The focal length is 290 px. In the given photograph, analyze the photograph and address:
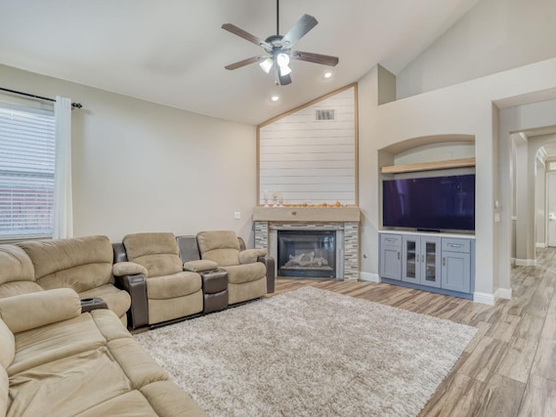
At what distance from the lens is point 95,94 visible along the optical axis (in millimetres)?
3851

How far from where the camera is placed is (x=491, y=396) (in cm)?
194

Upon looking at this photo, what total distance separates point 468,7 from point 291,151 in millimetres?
3512

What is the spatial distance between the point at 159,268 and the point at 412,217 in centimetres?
383

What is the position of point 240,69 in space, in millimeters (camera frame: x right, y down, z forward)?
(-500, -1894, 4028)

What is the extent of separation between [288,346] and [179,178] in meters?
3.11

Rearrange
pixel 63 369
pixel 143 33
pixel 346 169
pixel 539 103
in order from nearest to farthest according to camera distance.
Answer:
pixel 63 369 < pixel 143 33 < pixel 539 103 < pixel 346 169

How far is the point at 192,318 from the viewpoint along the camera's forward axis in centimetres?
343

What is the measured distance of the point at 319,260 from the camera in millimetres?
5489

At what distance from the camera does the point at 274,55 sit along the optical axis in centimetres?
283

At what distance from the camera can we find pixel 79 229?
148 inches

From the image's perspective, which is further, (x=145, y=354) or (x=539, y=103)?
(x=539, y=103)

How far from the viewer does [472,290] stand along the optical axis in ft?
13.0

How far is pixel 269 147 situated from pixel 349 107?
65.3 inches

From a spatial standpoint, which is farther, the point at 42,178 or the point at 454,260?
the point at 454,260

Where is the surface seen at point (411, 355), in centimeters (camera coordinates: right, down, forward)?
(115, 126, 246)

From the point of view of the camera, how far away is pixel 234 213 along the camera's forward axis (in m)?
5.39

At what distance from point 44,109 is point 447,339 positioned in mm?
4974

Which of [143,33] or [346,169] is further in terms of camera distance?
[346,169]

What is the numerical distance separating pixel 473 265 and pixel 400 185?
1.61 m

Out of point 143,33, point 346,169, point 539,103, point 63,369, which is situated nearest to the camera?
point 63,369

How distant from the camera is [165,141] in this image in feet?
14.8

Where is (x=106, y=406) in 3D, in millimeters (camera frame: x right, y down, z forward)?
(-707, 823, 1250)
